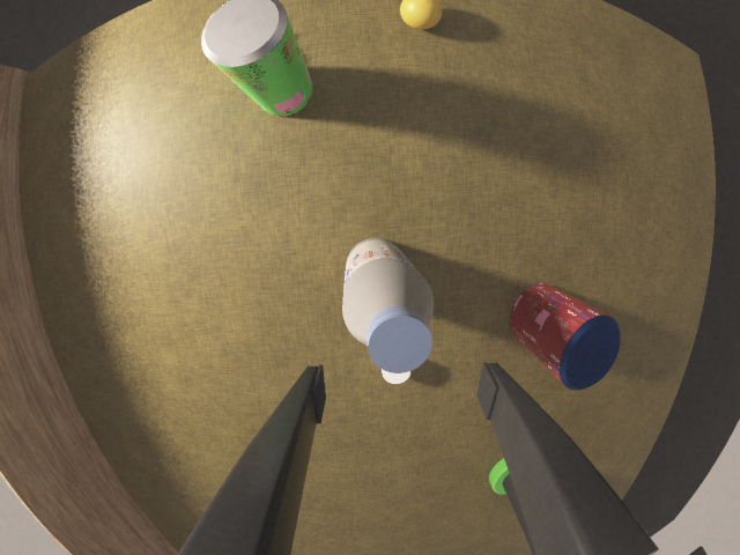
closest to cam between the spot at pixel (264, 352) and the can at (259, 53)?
The can at (259, 53)
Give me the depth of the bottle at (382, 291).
16.8cm
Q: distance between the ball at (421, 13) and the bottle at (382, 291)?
25.1cm
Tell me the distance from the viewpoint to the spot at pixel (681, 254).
32.5cm
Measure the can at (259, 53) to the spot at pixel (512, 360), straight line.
37.9cm
